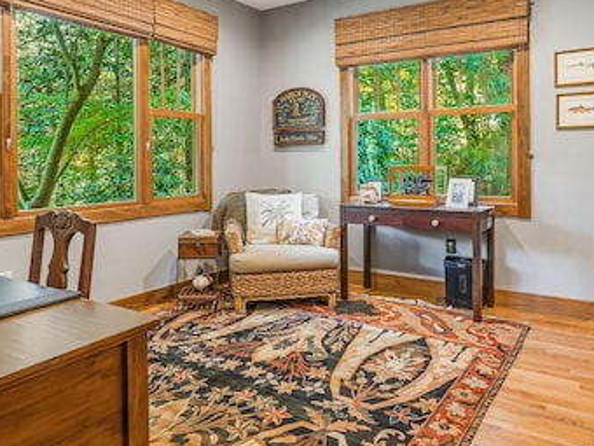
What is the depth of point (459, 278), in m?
3.77
